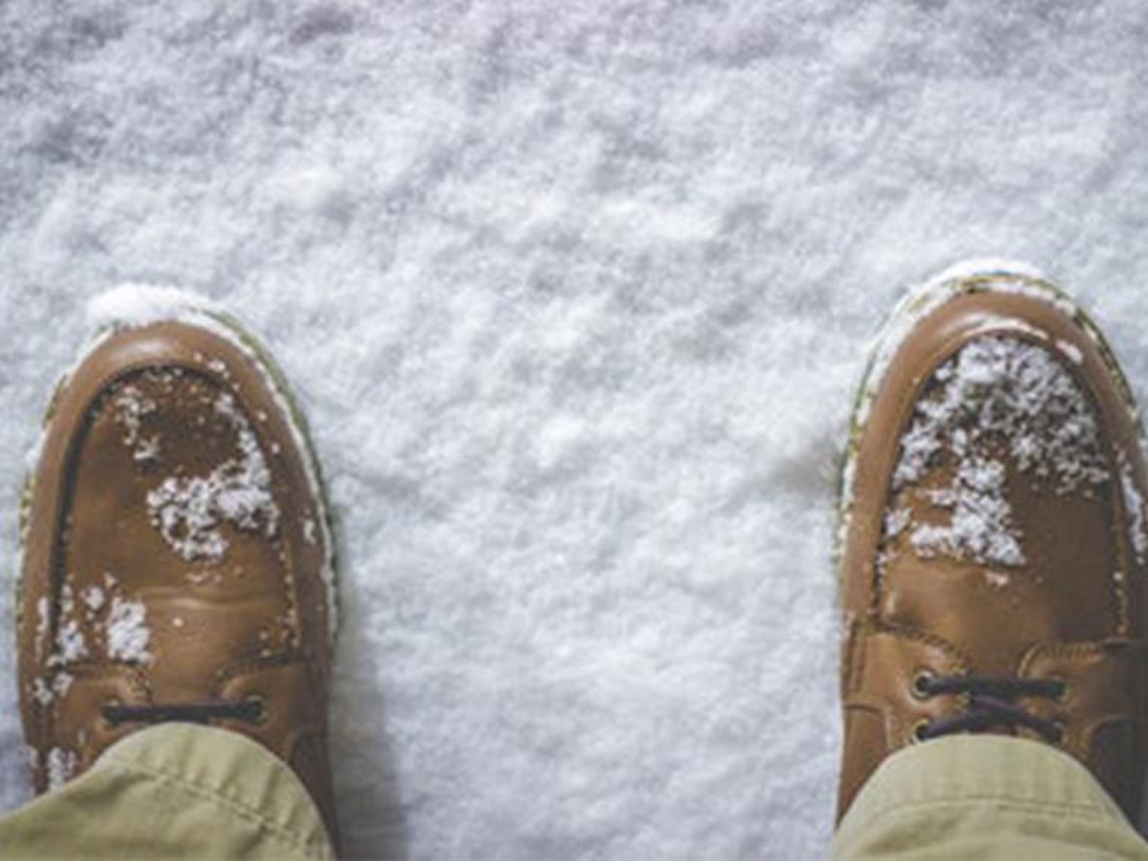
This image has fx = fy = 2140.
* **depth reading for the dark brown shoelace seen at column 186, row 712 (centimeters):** 72
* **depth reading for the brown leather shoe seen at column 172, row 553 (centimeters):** 73
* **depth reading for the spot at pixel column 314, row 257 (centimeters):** 75
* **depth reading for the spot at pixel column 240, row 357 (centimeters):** 74
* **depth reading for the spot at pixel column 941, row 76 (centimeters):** 75
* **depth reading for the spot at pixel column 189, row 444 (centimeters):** 73
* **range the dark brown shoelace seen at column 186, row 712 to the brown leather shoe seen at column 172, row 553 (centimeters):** 5
